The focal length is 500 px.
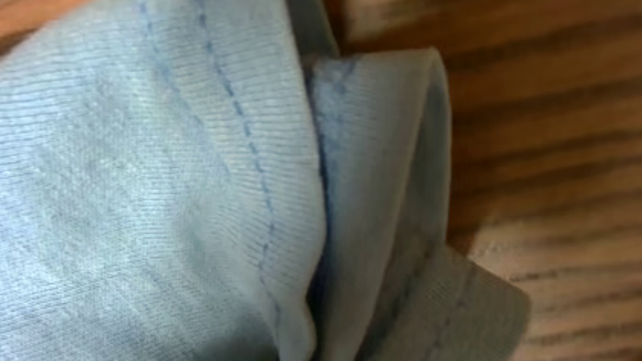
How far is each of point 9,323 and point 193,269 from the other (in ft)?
0.116

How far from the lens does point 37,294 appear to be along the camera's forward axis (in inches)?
3.33

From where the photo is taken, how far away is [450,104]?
0.242 feet

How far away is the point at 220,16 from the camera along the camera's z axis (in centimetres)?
6.6

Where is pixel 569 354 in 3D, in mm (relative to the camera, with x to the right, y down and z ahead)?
(47, 33, 91)

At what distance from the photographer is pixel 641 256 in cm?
8.1

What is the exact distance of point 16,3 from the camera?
77 millimetres

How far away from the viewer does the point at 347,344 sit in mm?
76

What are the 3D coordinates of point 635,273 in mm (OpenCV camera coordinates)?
(53, 16, 83)

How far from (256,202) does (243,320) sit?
0.079ft

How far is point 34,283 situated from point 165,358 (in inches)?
1.02

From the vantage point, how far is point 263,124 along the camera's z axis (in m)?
0.069

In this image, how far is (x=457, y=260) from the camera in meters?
0.084

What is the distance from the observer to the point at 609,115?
7.3 cm

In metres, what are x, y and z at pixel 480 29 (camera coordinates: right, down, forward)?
(0.022, -0.021, 0.070)

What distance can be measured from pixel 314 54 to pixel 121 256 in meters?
0.046

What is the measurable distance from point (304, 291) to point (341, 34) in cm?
3.8
